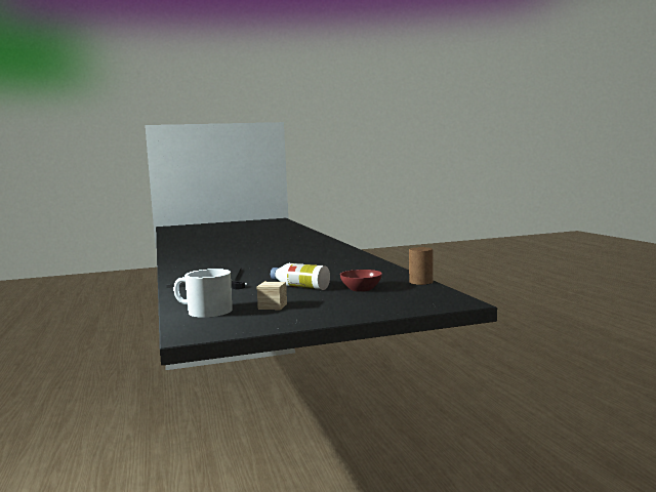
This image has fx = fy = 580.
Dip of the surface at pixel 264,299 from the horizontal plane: 90°
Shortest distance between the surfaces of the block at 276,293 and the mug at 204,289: 5.2 centimetres
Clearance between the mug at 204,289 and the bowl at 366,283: 25.3 centimetres
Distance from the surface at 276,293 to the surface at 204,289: 14.1 centimetres
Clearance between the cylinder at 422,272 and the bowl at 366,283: 7.6 centimetres
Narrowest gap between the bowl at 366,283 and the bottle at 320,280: 2.9 centimetres
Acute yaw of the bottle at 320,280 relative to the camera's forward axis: 59°
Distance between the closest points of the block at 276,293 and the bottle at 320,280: 11.0 centimetres
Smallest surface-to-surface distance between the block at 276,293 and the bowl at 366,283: 14.6 centimetres
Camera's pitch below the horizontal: 9°
